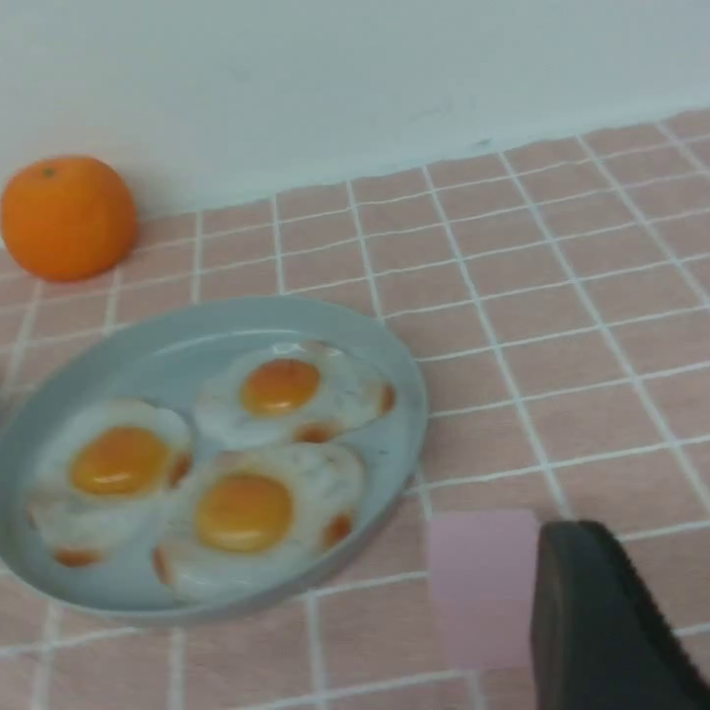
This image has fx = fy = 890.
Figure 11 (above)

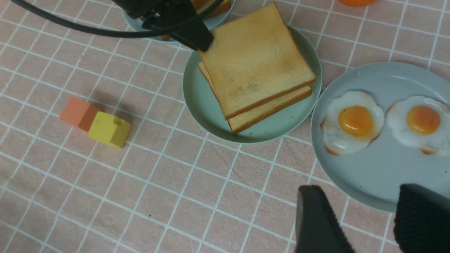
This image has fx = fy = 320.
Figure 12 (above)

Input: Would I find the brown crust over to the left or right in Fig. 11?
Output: left
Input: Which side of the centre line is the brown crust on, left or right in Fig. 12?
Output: right
